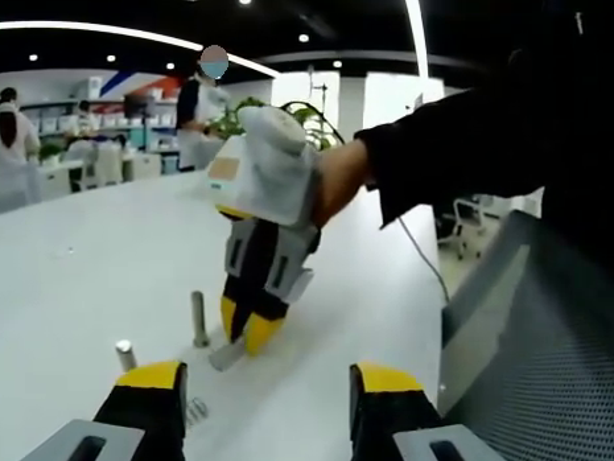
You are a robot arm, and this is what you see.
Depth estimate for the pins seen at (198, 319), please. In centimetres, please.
23.1 cm
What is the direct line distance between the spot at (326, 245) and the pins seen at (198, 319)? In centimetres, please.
33.7 cm
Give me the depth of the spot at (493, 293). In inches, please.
10.6 in
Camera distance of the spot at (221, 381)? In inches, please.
8.0 in
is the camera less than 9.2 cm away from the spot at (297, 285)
no
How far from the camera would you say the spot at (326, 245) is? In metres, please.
0.535 m
